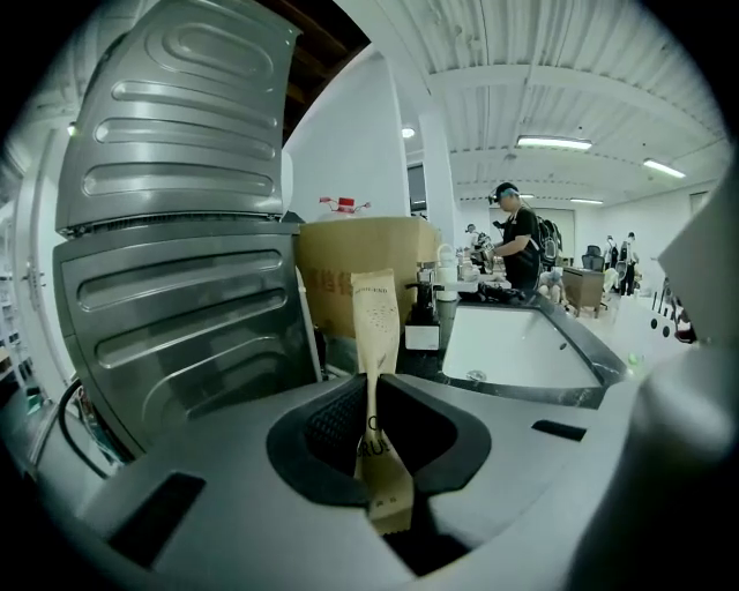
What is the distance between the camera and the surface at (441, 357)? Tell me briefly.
Roughly 0.326 meters from the viewpoint.

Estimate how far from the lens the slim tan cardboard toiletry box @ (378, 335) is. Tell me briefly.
The depth is 0.120 meters.

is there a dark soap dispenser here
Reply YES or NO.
YES

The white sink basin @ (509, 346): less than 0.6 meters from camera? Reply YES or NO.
YES

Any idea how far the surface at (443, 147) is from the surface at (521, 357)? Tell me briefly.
Roughly 2.168 meters in a straight line.

